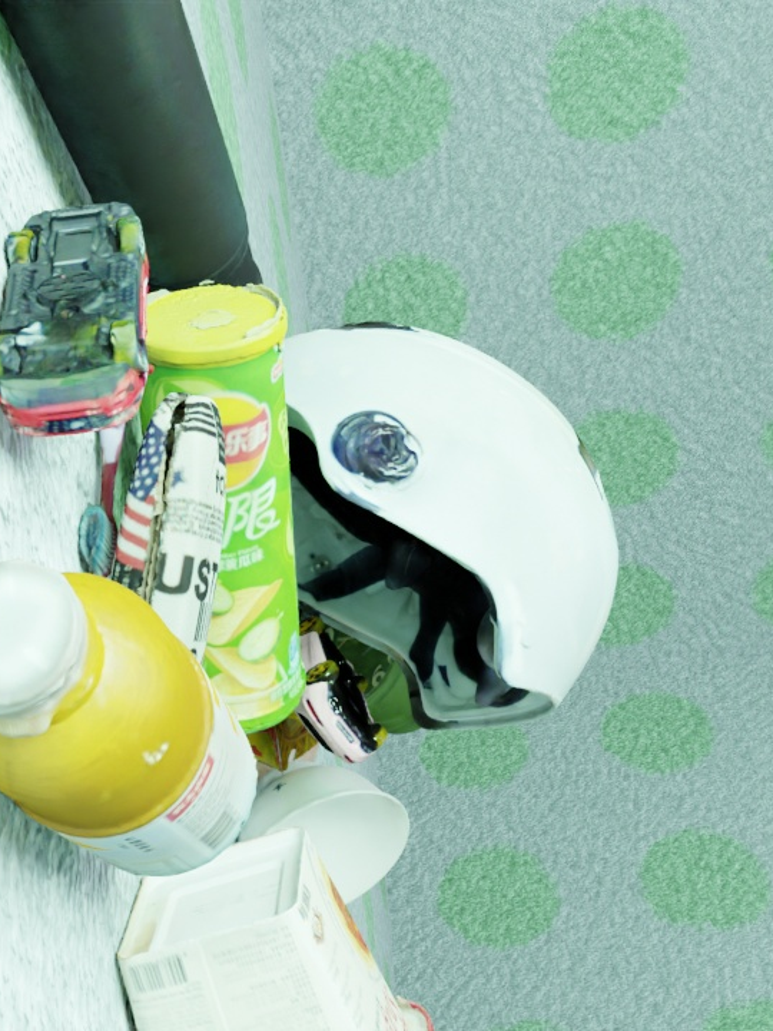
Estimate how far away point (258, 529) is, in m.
0.593
